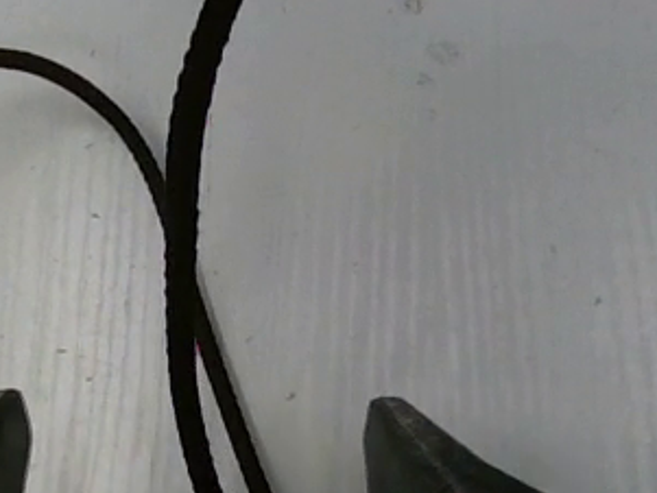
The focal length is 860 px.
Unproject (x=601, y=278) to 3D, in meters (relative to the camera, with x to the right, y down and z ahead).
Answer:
(0.055, 0.007, 0.182)

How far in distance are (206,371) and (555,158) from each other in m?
0.089

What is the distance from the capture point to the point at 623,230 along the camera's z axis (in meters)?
0.184

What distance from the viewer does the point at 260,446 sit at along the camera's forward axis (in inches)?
7.29

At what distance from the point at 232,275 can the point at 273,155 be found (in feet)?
0.099

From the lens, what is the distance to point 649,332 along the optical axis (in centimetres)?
17.7

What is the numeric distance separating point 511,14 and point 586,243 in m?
0.056

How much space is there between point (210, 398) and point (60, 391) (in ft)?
0.126

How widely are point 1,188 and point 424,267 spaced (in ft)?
0.366

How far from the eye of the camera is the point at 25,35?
9.06 inches

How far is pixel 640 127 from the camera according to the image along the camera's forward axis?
0.623ft

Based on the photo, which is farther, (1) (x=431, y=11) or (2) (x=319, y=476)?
(1) (x=431, y=11)

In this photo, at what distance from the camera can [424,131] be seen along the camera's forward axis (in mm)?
199

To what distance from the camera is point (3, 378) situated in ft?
0.663

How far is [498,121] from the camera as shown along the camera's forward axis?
19.6 cm

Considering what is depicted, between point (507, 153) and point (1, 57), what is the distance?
13.5 centimetres

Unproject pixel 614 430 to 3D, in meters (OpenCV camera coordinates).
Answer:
(0.056, 0.036, 0.173)

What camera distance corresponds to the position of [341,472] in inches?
7.10

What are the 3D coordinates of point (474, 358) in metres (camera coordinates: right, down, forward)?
(0.030, 0.024, 0.182)

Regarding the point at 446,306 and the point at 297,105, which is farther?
the point at 297,105
